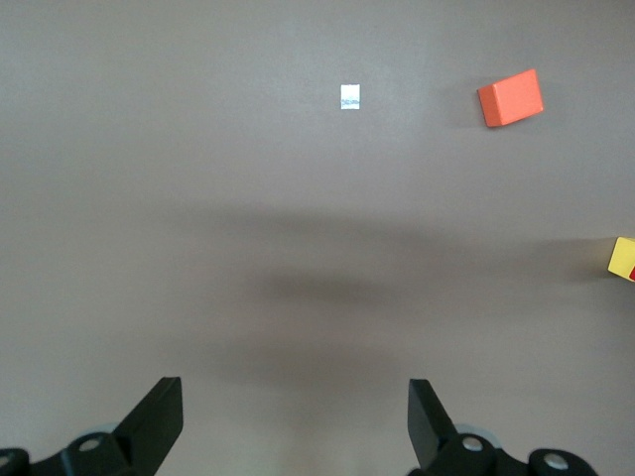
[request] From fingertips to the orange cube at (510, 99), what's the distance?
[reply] 422 millimeters
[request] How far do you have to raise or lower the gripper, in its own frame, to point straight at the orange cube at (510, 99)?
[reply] 201 millimeters up
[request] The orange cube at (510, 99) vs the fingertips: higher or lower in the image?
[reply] higher
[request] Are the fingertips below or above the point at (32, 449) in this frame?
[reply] above
